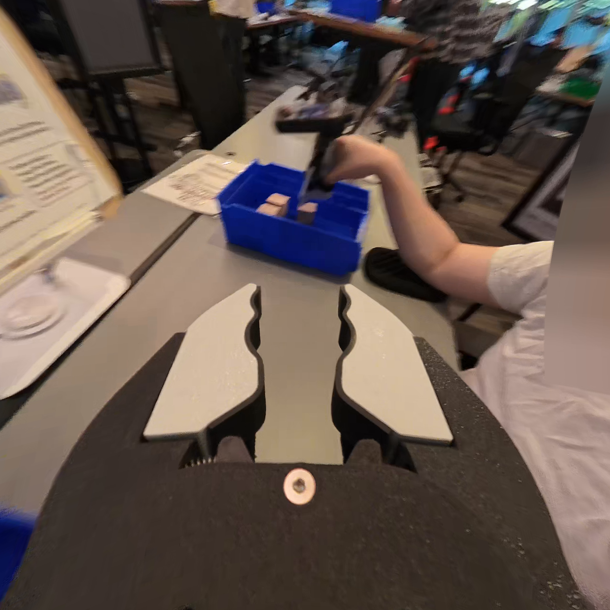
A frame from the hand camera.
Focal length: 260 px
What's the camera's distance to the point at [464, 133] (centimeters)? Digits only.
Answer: 190
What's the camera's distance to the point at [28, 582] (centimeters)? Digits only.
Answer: 4
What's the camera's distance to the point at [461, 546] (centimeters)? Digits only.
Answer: 4
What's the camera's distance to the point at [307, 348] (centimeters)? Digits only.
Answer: 43
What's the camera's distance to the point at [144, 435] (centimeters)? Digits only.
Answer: 6
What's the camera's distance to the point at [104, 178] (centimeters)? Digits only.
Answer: 36
